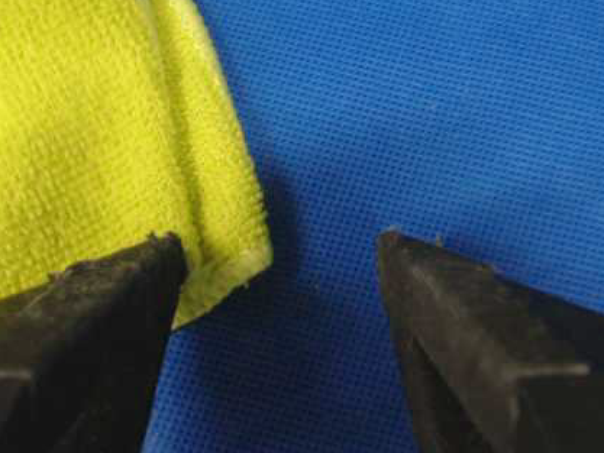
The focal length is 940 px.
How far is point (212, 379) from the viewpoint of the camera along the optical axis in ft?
0.574

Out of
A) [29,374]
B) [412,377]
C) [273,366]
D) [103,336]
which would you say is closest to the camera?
[29,374]

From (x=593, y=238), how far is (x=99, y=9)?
0.357 feet

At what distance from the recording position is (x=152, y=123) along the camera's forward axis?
182 millimetres

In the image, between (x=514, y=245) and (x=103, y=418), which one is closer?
(x=103, y=418)

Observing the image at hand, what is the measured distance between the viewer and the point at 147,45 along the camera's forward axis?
186 mm

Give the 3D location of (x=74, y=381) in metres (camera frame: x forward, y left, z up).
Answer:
(0.100, 0.024, -0.016)

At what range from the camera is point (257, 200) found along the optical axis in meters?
0.179

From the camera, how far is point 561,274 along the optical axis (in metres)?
0.185

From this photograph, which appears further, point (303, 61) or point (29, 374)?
point (303, 61)

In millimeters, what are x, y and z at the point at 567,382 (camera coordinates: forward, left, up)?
(85, -24, -14)

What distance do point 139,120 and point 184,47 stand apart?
1.9cm

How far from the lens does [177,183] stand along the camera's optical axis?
178mm

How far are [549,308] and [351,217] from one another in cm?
8.1

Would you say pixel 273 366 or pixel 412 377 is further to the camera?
pixel 273 366

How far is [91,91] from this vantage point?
0.183 metres

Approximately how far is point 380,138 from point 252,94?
0.027 meters

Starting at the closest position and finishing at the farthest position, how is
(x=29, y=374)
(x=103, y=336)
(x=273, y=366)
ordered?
(x=29, y=374), (x=103, y=336), (x=273, y=366)

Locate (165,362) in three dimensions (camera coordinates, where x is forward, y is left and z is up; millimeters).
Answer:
(175, 25, -25)

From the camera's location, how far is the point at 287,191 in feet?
0.608

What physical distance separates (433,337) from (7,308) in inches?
2.00

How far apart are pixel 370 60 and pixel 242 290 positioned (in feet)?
0.179

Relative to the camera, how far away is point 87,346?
0.341 ft
